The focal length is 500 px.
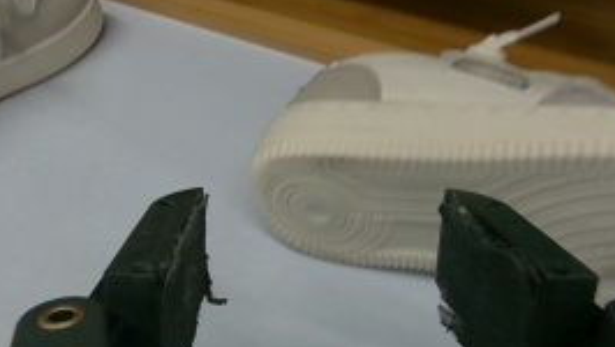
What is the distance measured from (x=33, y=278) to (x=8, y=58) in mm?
132

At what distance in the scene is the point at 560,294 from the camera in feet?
0.227

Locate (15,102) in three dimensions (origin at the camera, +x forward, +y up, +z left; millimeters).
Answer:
(256, 37, 154)

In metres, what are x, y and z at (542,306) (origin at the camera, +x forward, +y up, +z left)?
(0.070, -0.018, -0.032)

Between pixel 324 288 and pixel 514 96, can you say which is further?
pixel 324 288

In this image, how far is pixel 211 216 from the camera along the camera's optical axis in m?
0.202

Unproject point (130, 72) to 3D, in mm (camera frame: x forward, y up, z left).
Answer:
(273, 55, 97)

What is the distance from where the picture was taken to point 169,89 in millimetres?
263

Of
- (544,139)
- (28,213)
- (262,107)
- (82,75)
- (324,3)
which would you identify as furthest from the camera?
(324,3)

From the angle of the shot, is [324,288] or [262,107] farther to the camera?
[262,107]

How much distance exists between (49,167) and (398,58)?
16.0 centimetres

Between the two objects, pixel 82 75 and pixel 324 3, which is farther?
pixel 324 3

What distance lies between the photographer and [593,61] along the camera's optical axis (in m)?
0.267

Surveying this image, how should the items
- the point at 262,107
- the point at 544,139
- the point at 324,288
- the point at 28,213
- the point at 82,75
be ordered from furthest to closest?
the point at 82,75
the point at 262,107
the point at 28,213
the point at 324,288
the point at 544,139

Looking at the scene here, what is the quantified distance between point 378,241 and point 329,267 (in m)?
0.023

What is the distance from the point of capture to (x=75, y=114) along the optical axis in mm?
249

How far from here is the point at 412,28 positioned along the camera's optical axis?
0.292 meters

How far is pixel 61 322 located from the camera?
0.211 feet

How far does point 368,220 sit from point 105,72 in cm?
18.5

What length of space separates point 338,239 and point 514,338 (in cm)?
10.4

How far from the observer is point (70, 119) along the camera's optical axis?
24.6 centimetres

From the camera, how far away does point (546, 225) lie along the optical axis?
0.489 ft
